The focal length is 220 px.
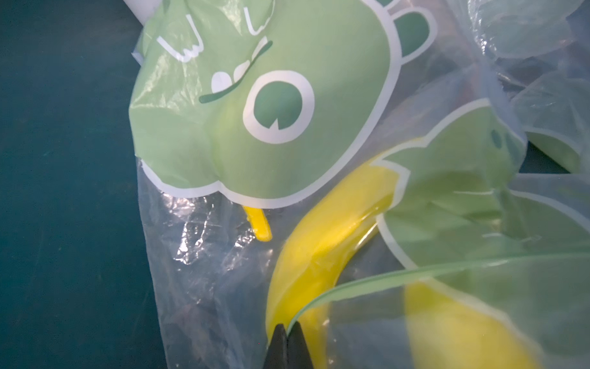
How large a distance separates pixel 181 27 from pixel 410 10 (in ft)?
0.480

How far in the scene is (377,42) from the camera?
14.0 cm

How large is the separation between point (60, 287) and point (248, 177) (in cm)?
12.5

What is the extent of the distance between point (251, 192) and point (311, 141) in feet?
0.163

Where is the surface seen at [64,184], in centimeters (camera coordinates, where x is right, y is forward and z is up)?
(-16.0, 14.4, 0.0)

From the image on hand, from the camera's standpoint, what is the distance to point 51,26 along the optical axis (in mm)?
207

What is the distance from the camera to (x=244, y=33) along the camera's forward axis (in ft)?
0.510

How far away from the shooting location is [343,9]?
14.2cm

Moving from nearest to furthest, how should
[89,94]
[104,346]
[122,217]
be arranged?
1. [104,346]
2. [122,217]
3. [89,94]

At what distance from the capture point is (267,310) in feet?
0.333

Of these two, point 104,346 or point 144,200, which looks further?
point 144,200

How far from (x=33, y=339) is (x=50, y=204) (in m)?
0.075

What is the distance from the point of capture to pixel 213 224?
0.442ft

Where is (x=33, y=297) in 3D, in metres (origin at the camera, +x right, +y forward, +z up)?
(-0.151, 0.116, -0.061)

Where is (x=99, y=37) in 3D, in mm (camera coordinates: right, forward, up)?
(-183, 202, 128)

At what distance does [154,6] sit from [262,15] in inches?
2.73

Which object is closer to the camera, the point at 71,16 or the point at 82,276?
the point at 82,276

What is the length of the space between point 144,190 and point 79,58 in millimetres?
149

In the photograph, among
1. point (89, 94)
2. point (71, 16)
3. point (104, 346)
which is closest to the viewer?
point (104, 346)

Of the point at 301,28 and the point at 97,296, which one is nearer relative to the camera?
the point at 97,296

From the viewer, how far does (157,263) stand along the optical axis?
12.8cm

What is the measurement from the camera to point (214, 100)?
0.150 meters

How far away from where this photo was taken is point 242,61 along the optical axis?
0.512ft
